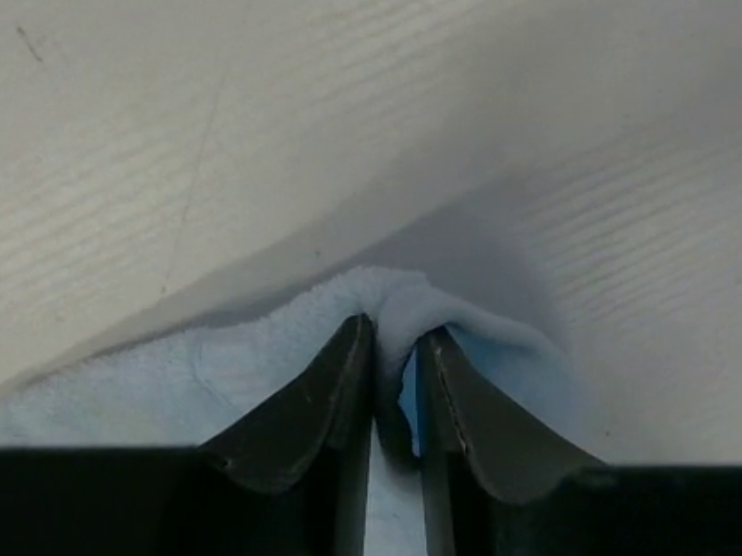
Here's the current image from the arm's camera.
Q1. How far forward until the jaws are level with the blue towel at pixel <243, 335>?
A1. About 2.9 cm.

Q2. to reach the blue towel at pixel <243, 335> do the jaws go right?
A2. No

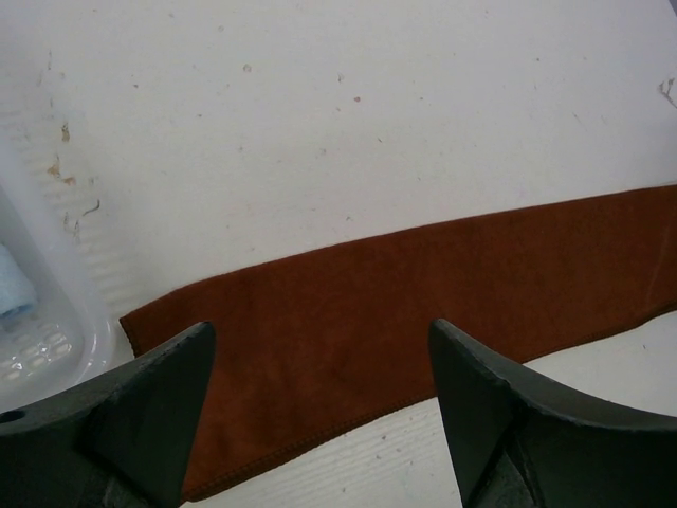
Q3. How far forward until the jaws are level with the towel at pixel <444, 279>?
A3. About 15.2 cm.

Q4. to reach the towel at pixel <444, 279> do the jaws go right?
A4. Yes

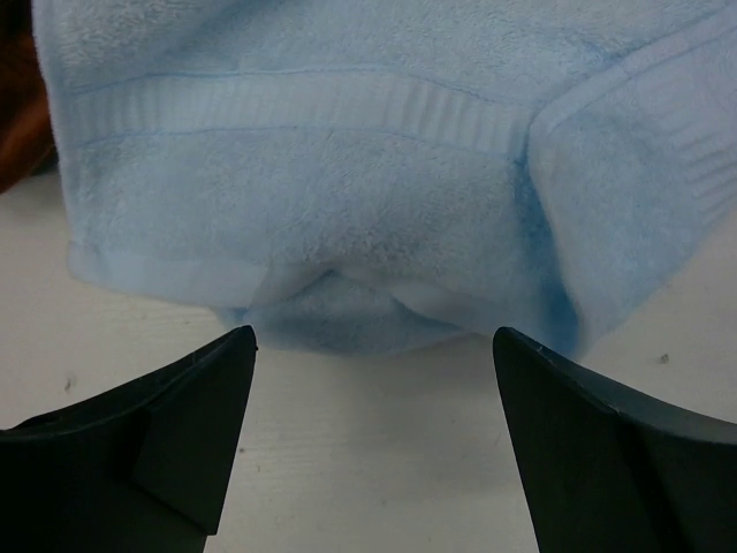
Q5. How far forward until the jaws are level with the crumpled blue towel at pixel <346, 196>?
A5. About 4.1 cm.

